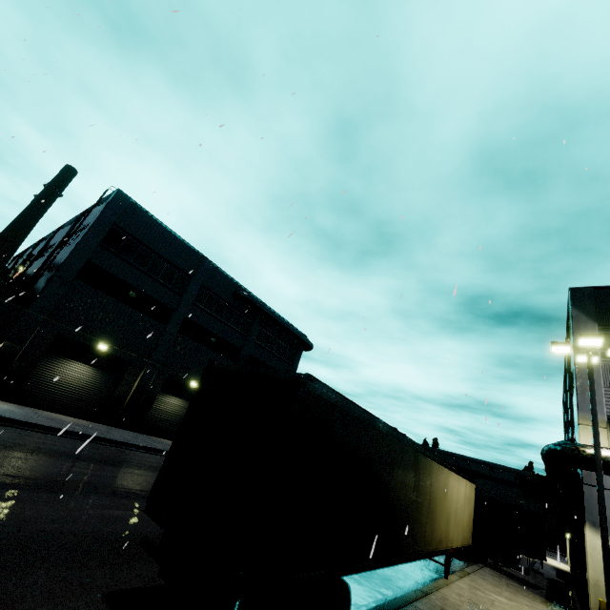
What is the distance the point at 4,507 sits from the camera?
6539 millimetres

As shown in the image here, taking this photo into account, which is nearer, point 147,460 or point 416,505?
point 416,505

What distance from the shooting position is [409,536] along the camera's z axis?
8.08 m

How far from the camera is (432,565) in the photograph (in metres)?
14.0

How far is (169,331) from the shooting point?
24641 millimetres

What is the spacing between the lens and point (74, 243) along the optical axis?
20.6m

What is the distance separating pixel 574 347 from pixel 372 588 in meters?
12.2

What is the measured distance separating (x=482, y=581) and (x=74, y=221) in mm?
36298

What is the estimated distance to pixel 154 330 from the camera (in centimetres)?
2395

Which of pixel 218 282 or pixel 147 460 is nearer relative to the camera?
pixel 147 460

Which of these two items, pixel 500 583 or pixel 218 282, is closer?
pixel 500 583

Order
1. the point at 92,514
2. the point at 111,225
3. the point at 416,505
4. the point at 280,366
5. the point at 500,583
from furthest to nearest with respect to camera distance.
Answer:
the point at 280,366
the point at 111,225
the point at 500,583
the point at 416,505
the point at 92,514

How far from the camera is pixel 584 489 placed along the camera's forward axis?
13.1m

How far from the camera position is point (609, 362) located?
586 inches

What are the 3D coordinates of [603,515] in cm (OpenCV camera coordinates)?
(1002, 705, 1023)

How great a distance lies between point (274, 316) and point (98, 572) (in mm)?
27222

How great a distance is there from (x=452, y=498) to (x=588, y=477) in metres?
6.90

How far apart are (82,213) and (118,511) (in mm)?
27342

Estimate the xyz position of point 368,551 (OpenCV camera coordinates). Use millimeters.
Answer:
(1309, 5087, 6297)

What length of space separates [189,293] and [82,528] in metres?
20.8

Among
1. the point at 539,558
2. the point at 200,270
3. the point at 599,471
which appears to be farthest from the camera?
the point at 200,270

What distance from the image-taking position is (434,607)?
8.29m

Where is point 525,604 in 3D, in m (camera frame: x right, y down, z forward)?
(8.44, 11.46, 11.66)
